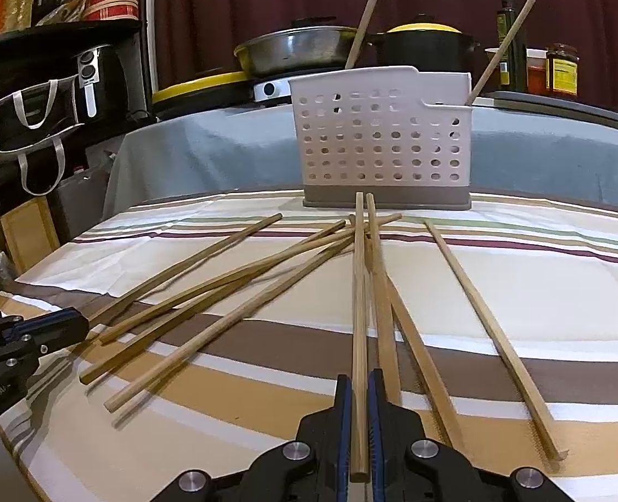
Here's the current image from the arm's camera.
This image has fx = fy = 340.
Compute the depth of the spot at (576, 66) in camera coordinates.
A: 17 inches
B: 47 inches
C: 28 inches
D: 10 inches
A
Compute the depth of the spot at (548, 247) in camera coordinates.
A: 2 inches
B: 5 inches
C: 3 inches
D: 9 inches
D
Compute the depth of the spot at (242, 97) in camera coordinates.
A: 53 inches
B: 33 inches
B
Compute the depth of the spot at (359, 143) in camera coordinates.
A: 13 inches
B: 8 inches
A
